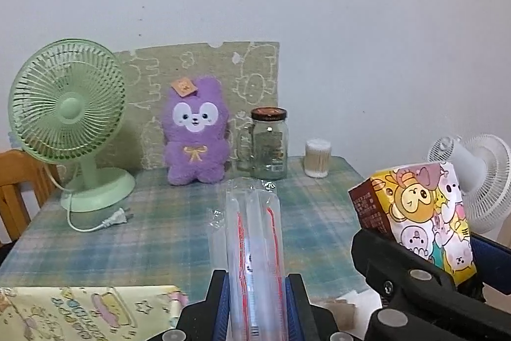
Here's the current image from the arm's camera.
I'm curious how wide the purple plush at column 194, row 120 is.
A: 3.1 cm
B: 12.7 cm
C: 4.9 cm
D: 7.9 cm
B
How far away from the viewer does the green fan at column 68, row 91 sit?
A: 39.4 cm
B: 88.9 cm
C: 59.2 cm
A
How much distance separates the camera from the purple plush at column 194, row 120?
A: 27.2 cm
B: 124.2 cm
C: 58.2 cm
C
